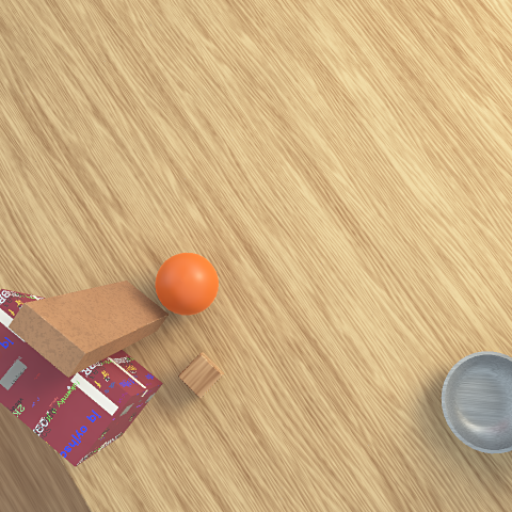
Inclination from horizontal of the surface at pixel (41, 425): 0 deg
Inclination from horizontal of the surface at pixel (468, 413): 2 deg
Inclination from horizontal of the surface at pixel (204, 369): 1 deg
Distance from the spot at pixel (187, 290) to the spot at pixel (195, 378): 7.9 cm
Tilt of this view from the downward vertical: 10 deg
